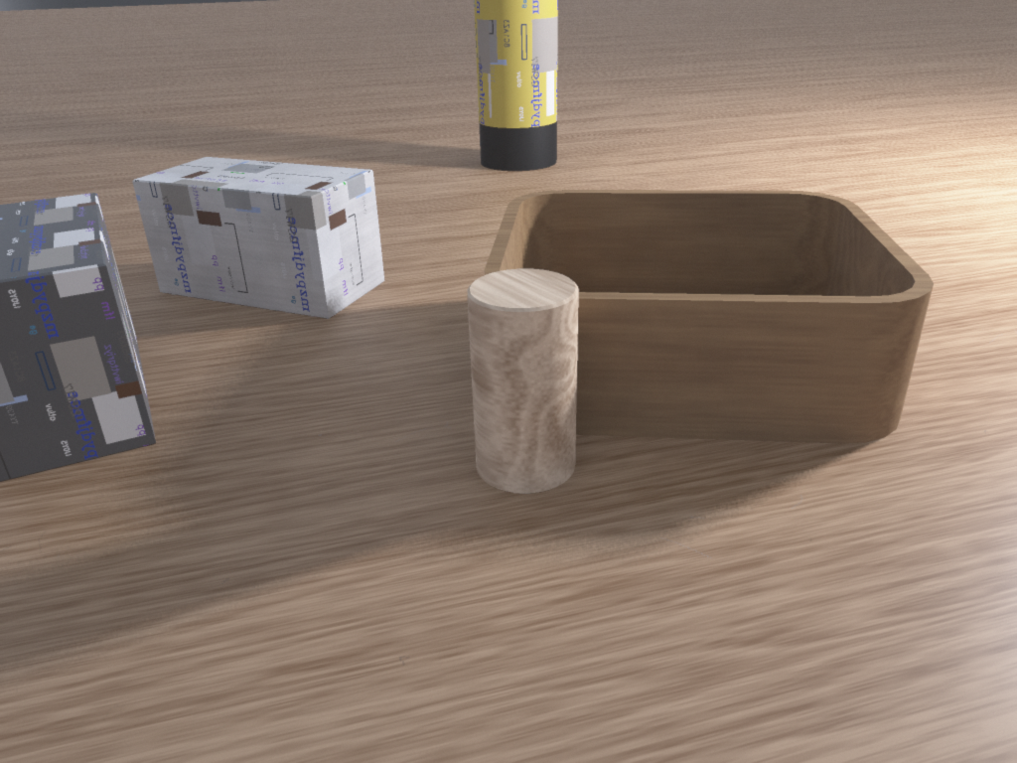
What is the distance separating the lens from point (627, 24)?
2249 mm

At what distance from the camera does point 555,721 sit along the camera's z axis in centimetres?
21.2

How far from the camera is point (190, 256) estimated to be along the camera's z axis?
1.548ft

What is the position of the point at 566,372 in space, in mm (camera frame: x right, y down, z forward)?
(21, -3, 284)

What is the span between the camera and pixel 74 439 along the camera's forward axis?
323 millimetres

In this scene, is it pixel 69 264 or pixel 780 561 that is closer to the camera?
pixel 780 561

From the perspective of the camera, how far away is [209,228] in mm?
456

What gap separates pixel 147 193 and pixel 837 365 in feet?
1.271

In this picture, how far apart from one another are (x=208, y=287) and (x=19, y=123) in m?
0.796

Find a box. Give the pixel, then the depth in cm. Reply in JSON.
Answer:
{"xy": [263, 233], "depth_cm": 44.2}

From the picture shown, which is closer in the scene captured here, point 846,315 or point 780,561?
point 780,561

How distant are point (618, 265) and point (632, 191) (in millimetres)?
43

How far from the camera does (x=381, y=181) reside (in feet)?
2.400

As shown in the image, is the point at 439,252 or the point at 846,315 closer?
the point at 846,315

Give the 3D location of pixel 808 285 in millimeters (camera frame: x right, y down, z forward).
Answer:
(171, -54, 448)

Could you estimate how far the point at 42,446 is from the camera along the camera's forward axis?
31.8 centimetres

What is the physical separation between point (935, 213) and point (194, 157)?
0.712 m

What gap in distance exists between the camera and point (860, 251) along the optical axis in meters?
0.384
